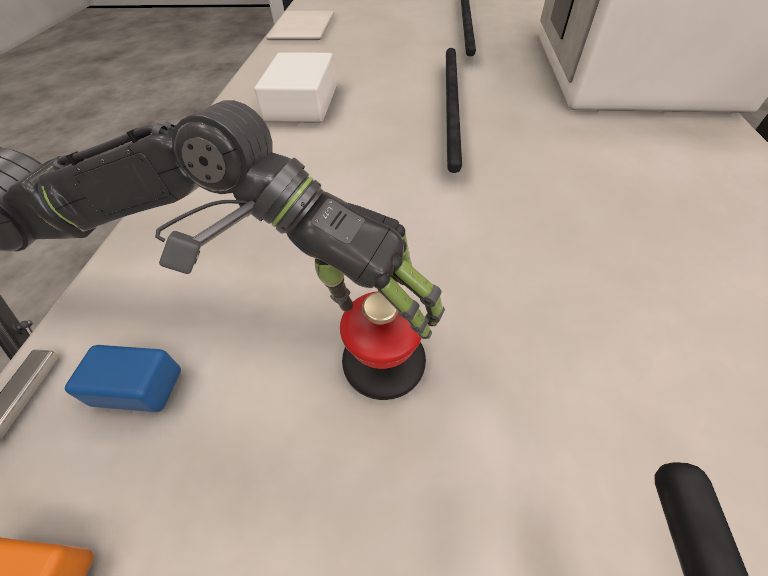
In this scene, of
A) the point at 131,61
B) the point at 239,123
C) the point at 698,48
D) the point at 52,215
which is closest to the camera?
the point at 239,123

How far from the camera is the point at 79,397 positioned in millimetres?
487

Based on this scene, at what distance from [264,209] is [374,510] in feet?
1.144

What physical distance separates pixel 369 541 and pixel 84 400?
1.316 feet

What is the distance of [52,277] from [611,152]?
2.199 metres

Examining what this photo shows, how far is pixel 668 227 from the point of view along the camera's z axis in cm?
70.6

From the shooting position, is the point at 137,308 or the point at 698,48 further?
the point at 698,48

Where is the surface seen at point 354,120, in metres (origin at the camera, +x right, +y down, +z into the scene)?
(-0.076, -0.433, 0.989)

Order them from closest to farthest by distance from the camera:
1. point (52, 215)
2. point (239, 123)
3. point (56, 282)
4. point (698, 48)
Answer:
point (239, 123), point (52, 215), point (698, 48), point (56, 282)

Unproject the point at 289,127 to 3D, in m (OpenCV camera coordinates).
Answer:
(-0.241, -0.410, 0.977)

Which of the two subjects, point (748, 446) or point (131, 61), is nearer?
point (748, 446)

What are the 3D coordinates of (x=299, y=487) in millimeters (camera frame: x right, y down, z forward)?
(-100, 235, 451)

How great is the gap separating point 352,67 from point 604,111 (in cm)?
73.7

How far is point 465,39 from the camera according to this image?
3.903 feet

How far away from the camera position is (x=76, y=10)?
13.722 feet

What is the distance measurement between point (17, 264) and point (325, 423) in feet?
6.879

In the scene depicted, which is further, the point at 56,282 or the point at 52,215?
the point at 56,282

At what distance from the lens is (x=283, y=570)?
1.318 ft

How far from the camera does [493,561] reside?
401 mm

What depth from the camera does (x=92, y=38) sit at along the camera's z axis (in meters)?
3.665

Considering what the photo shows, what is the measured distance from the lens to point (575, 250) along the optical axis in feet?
2.220

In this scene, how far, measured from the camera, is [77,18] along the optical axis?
406.5 centimetres

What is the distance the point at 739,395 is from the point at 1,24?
5.524 metres
